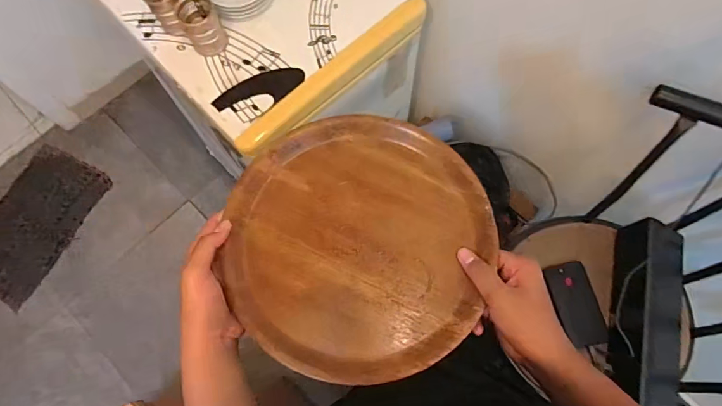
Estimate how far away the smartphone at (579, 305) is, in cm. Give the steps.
Opposite edges: (561, 263), (593, 347)
Physical span across the line of sight ≈ 16.8 cm
Apparent span = sqrt((593 - 561)^2 + (347 - 263)^2) = 90 px
Focal length ≈ 410 px
Depth = focal length * physical span / apparent span = 410 * 16.8 / 90 = 76.5 cm
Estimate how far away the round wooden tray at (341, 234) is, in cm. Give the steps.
Opposite edges: (220, 250), (499, 250)
Physical span across the line of sight ≈ 30.7 cm
Apparent span = 499 - 220 = 279 px
Depth = focal length * physical span / apparent span = 410 * 30.7 / 279 = 45.1 cm
